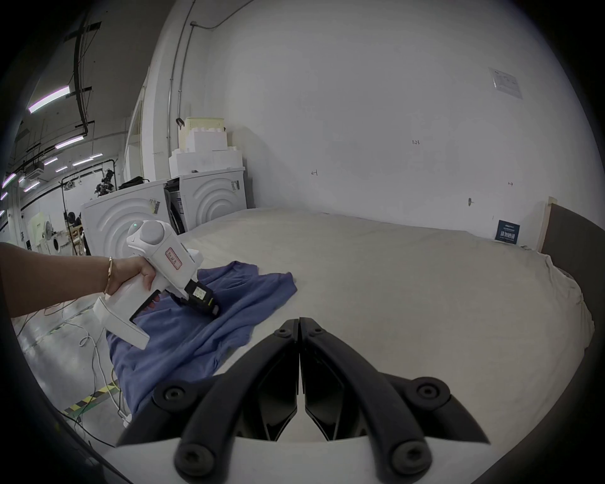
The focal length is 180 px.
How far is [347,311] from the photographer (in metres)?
0.337

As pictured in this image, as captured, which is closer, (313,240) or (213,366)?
(213,366)

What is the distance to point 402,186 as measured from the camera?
0.872 meters

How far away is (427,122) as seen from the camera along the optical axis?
656 millimetres

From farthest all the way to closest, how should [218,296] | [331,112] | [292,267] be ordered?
[331,112] > [292,267] > [218,296]

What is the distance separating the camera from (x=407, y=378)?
186 millimetres

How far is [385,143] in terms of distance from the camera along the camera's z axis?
2.745 ft

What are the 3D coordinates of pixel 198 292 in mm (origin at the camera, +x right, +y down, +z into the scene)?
(-195, 93, 290)

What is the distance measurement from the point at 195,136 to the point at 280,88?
721mm

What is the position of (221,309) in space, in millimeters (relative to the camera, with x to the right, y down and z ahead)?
(-172, 142, 336)

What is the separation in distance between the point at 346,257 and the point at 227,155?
123.7cm

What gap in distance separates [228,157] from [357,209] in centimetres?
105.6

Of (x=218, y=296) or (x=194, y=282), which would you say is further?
(x=218, y=296)

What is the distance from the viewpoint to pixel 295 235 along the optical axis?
74.5 centimetres

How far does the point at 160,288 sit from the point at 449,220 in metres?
1.202

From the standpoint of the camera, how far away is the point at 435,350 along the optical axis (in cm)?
21.4

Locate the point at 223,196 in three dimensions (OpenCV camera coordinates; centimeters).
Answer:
(-59.0, -34.4, 122.6)

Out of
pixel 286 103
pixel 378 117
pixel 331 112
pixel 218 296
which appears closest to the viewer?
pixel 218 296

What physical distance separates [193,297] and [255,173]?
4.517 feet

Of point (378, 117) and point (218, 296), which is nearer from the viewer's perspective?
point (218, 296)

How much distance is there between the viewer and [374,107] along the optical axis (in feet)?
2.562

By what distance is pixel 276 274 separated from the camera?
0.426 meters

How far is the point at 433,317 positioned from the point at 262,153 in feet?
4.908
